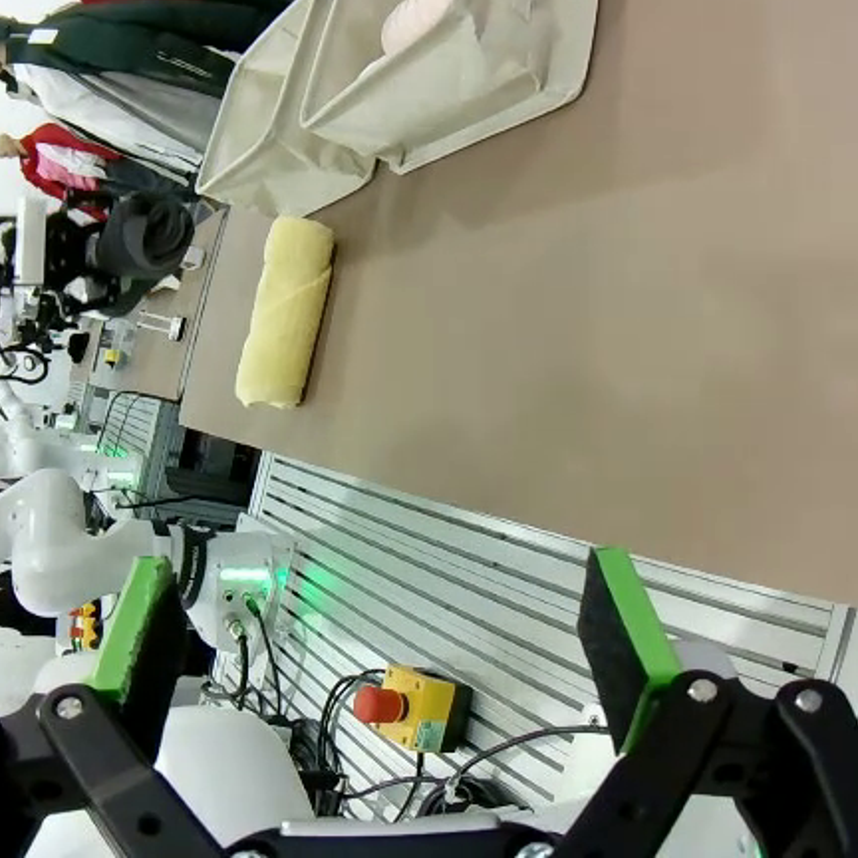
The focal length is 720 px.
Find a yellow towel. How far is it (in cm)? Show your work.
Location: (277, 352)
Opposite edges: (266, 402), (307, 218)
Size in the image = √((307 − 266)² + (402 − 218)²) = 189 px
Actual size ≈ 21.3 cm
Depth = focal length × actual size ÷ size in the image = 720 × 21.3 ÷ 189 = 81.1 cm
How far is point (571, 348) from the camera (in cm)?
47.0
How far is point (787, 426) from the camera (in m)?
0.324
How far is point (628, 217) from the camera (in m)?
0.449
